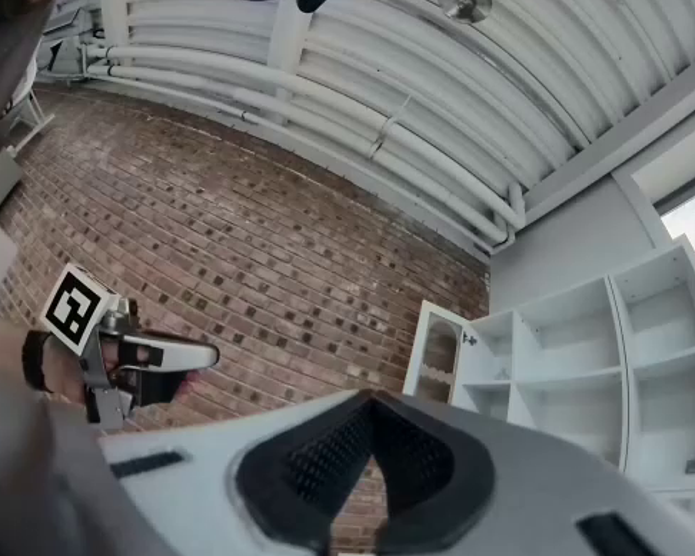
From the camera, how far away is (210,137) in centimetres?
112.2

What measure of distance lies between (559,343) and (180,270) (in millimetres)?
1669

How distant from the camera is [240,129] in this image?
1.21 metres

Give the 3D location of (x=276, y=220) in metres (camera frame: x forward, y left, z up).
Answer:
(1.049, 0.352, 0.281)

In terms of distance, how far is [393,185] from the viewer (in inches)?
46.79

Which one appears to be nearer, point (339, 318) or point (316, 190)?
point (339, 318)

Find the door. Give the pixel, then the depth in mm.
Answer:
(438,353), 890 mm

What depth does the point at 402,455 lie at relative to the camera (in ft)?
0.24

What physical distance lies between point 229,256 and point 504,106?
1.63m

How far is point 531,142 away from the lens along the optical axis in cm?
91.2

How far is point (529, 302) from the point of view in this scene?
2.263 ft

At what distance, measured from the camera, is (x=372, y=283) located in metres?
1.08

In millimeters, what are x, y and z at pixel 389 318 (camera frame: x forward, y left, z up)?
(1031, -205, -197)

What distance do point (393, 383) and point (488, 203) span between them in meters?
1.08

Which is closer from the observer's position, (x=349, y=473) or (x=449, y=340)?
(x=349, y=473)

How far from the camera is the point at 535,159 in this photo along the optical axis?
38.73 inches

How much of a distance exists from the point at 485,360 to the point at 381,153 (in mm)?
1235

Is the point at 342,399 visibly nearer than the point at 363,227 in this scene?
Yes
